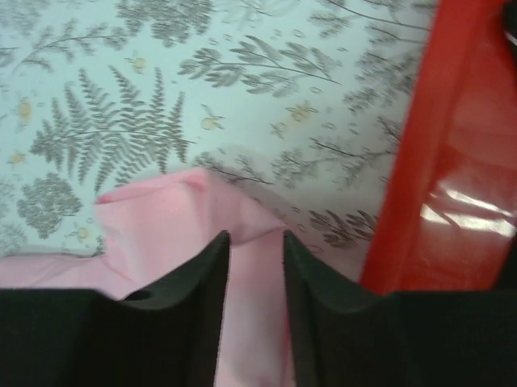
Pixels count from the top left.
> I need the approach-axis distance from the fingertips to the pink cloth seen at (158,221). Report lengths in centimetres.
4.4
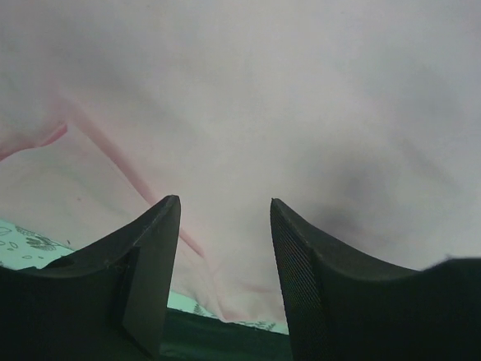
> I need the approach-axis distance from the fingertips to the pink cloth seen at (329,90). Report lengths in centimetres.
10.7
